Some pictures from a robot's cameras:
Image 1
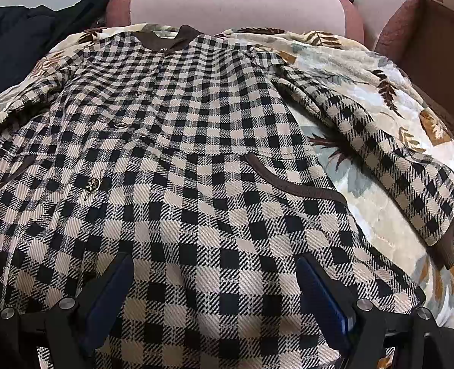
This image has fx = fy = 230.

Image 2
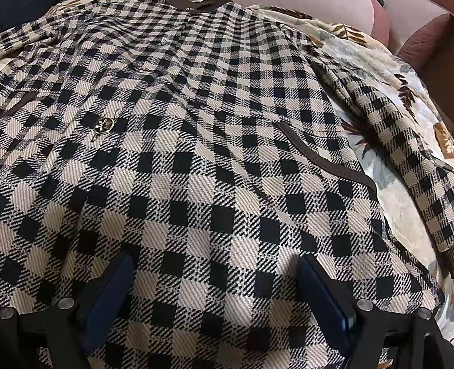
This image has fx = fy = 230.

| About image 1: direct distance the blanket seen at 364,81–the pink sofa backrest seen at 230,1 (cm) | 40.8 |
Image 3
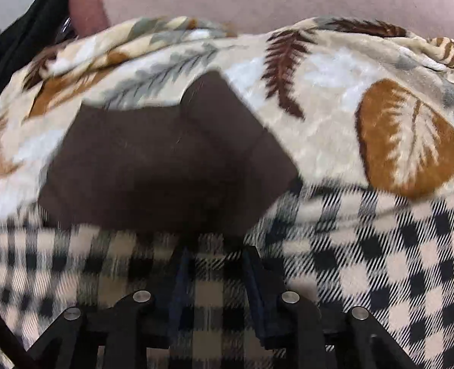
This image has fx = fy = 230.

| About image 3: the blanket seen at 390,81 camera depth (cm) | 20.0 |
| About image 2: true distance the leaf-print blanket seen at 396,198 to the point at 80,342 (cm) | 26.3 |
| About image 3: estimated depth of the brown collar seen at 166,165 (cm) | 15.2 |
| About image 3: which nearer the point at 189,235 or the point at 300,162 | point at 189,235 |
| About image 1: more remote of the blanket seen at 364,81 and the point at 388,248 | blanket seen at 364,81 |
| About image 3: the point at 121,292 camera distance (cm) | 11.2 |
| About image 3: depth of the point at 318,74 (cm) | 22.1 |
